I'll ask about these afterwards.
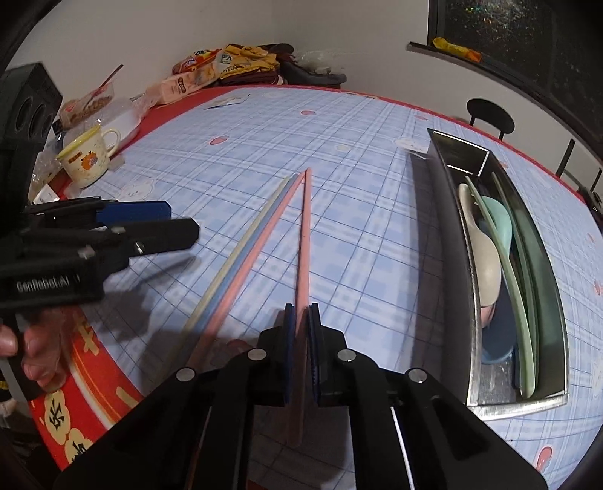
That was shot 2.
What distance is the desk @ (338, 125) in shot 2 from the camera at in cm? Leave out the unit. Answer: 30.9
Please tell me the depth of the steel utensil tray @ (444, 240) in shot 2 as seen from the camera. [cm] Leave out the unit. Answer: 15.5
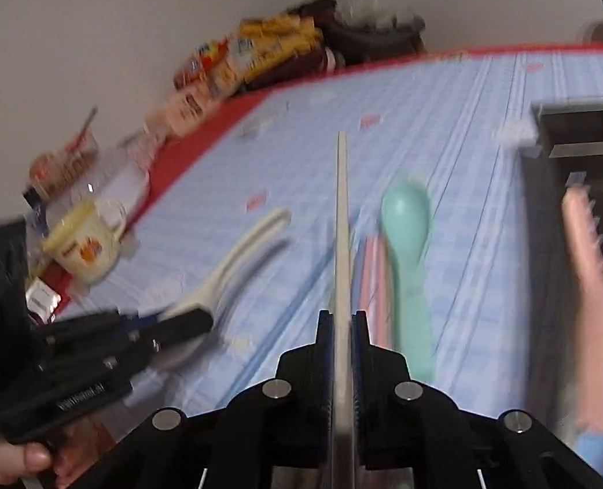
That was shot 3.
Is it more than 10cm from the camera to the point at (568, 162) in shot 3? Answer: yes
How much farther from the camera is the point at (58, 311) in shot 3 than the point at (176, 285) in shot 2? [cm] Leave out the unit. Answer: 28.7
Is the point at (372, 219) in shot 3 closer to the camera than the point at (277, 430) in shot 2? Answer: no
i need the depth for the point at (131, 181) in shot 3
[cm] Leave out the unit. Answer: 51.4
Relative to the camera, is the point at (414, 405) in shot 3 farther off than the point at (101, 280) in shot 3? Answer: no
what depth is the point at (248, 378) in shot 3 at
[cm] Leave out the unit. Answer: 21.6
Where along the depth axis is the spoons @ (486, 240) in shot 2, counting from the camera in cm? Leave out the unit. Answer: 12.5
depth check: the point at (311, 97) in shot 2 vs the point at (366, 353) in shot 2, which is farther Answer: point at (311, 97) in shot 2
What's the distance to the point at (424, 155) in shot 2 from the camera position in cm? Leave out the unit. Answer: 25.3
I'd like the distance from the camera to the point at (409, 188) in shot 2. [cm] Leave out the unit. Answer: 20.8
